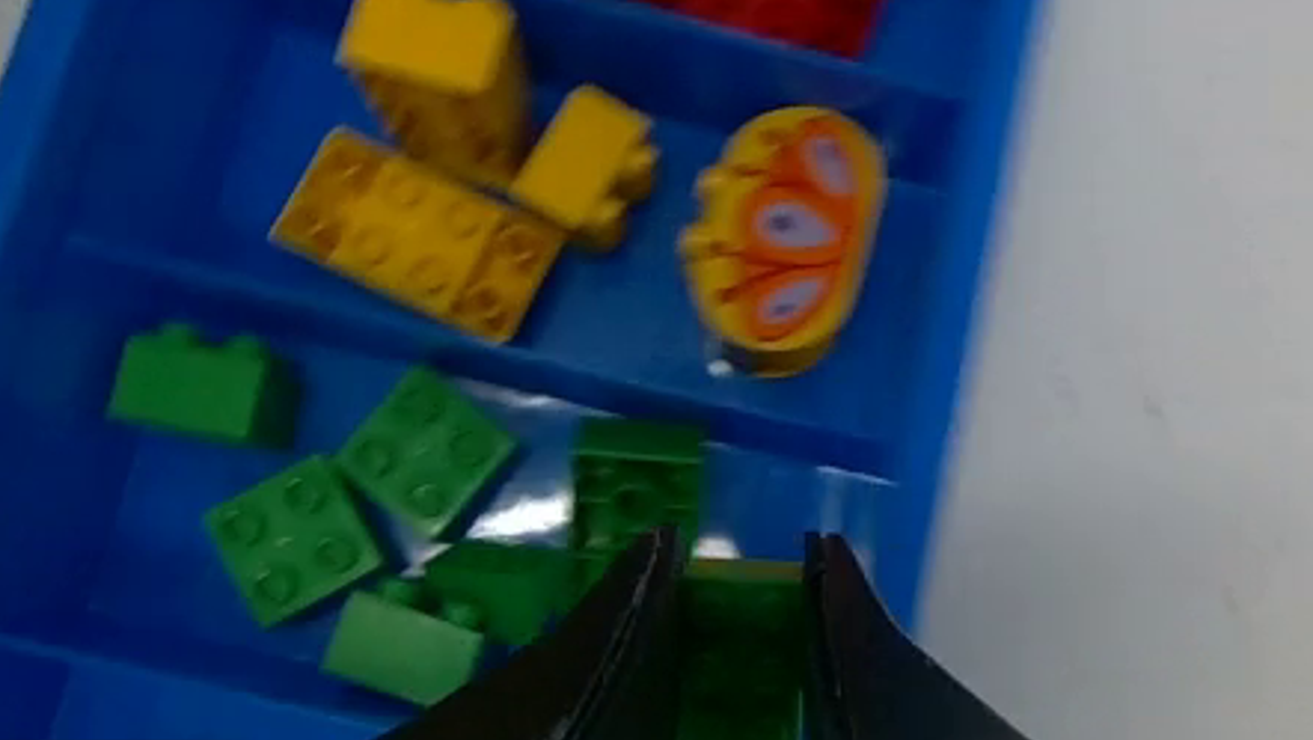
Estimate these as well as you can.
Jaw opening for the green square brick near (188, 384)? Use cm. Digits only.
2.1

Let me know the depth of the green square brick near (188, 384). Use cm. Digits only.
26.7

